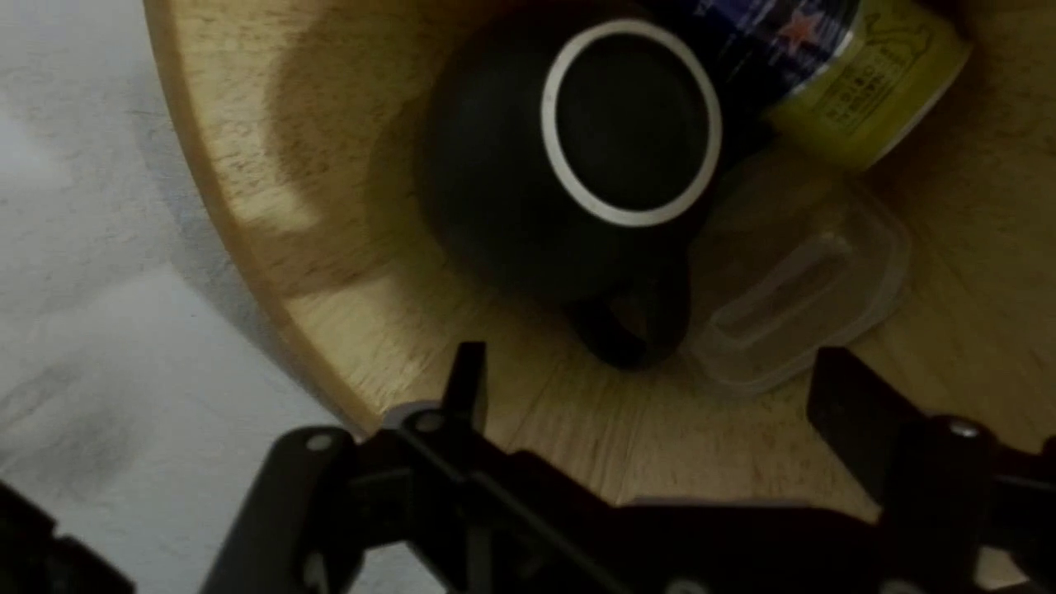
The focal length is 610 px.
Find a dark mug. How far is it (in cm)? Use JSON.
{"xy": [570, 147], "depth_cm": 17.0}
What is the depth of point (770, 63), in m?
0.20
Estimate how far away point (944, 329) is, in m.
0.19
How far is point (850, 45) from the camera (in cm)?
18.9
